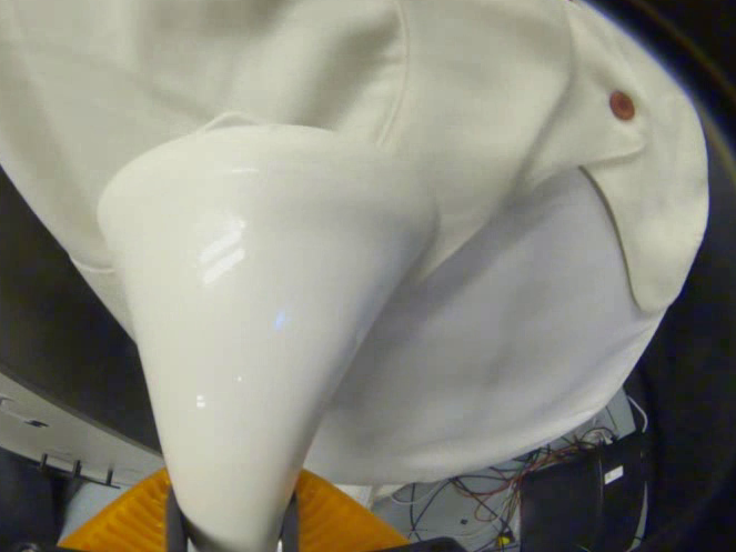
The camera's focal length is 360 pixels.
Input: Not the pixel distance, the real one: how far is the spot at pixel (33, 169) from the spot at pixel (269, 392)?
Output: 131 mm
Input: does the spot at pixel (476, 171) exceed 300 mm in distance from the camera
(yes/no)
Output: no
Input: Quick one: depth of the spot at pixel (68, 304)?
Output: 143 mm
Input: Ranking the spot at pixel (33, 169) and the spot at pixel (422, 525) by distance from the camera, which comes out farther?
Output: the spot at pixel (422, 525)
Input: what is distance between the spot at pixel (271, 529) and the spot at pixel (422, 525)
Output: 915 mm
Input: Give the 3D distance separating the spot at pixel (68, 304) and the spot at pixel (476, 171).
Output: 204 mm
